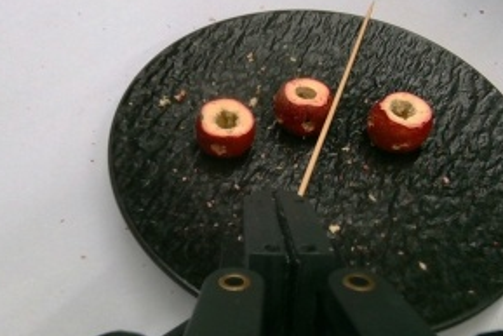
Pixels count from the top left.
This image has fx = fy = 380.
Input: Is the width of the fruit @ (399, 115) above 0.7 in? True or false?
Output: True.
